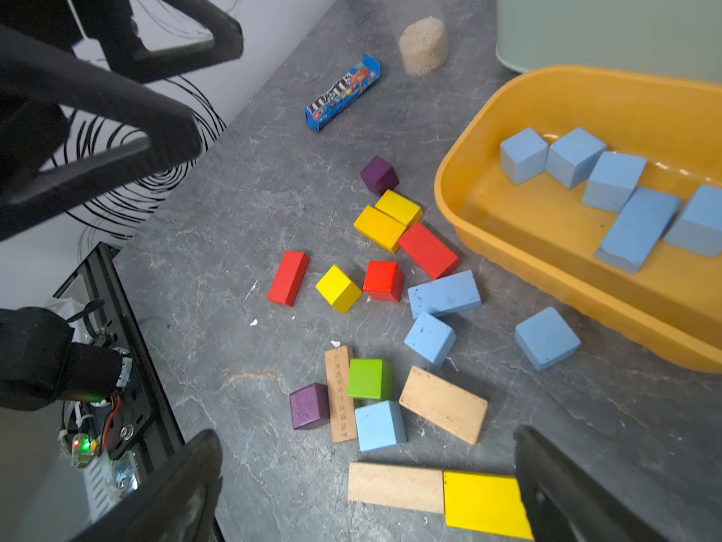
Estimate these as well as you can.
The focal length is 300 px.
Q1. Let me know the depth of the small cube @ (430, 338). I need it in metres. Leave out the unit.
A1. 0.245

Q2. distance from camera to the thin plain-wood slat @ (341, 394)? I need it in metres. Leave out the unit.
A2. 0.273

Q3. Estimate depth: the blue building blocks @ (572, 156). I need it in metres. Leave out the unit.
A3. 0.251

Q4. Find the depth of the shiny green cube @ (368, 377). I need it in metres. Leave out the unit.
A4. 0.252

